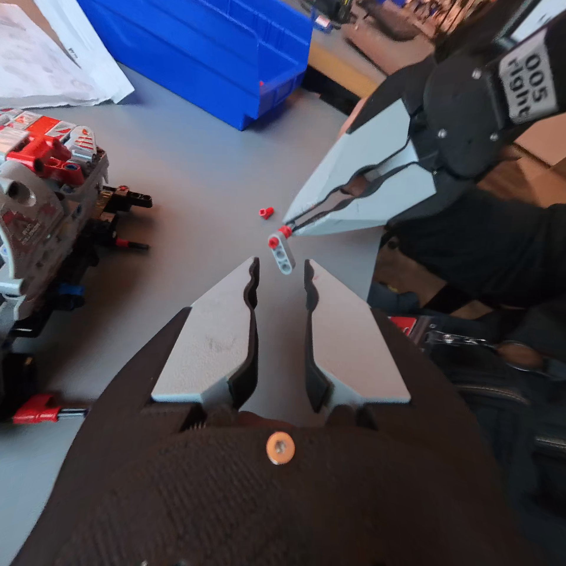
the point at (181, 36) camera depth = 263 mm
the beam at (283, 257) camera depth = 149 mm
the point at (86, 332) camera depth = 147 mm
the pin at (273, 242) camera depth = 144 mm
